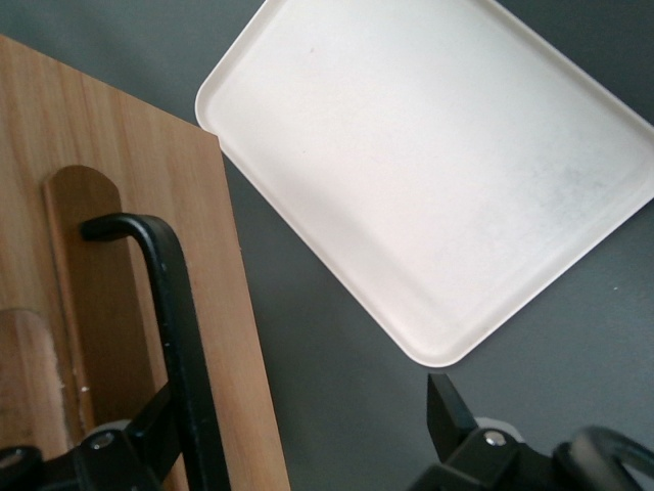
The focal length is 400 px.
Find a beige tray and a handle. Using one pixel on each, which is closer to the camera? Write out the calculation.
Beige tray: pixel (430, 174), depth ~ 36.2 cm
Handle: pixel (175, 306), depth ~ 12.1 cm
Comparison: 12.1 < 36.2
Answer: handle
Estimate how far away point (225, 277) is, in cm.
21.7
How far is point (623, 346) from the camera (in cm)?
32.0
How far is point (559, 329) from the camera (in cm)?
33.4
